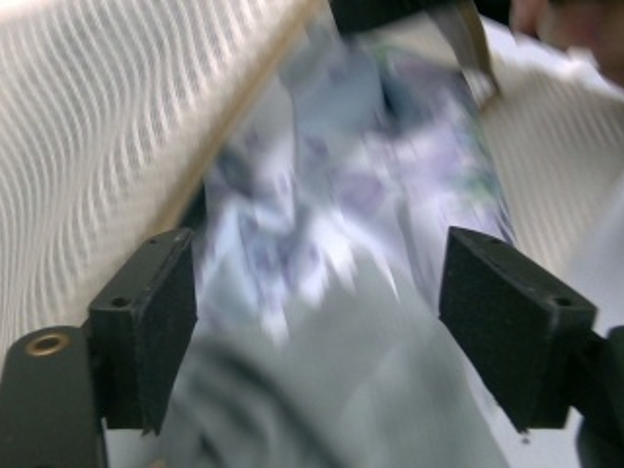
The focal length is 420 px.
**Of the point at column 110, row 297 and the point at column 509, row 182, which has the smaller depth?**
the point at column 110, row 297

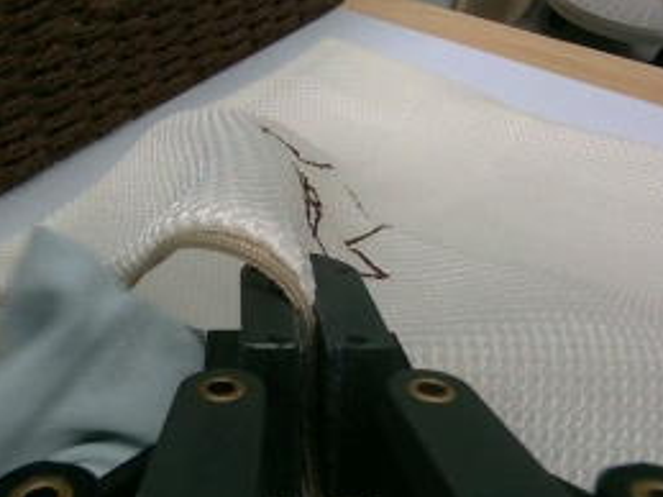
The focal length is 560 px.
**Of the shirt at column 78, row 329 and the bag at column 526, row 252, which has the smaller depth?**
the shirt

